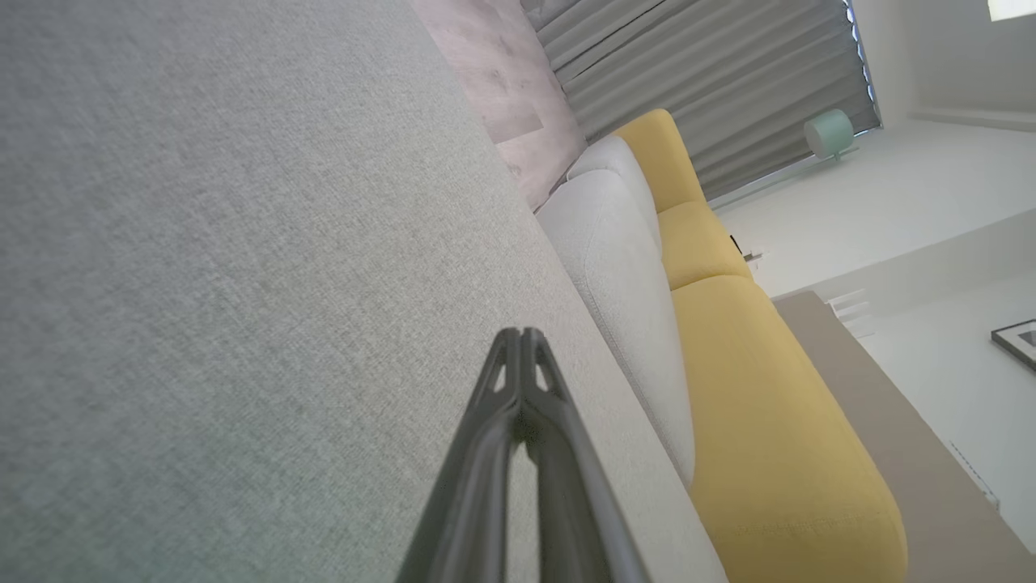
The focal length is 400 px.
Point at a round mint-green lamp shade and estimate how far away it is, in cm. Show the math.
Location: (830, 134)
Edge pixels: (820, 115), (839, 153)
Size in the image = √((839 - 820)² + (153 - 115)²) = 42 px
Actual size ≈ 28.5 cm
Depth = focal length × actual size / size in the image = 400 × 28.5 / 42 = 271.4 cm
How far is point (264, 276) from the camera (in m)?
0.134
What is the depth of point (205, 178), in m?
0.128
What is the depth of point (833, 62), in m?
2.744
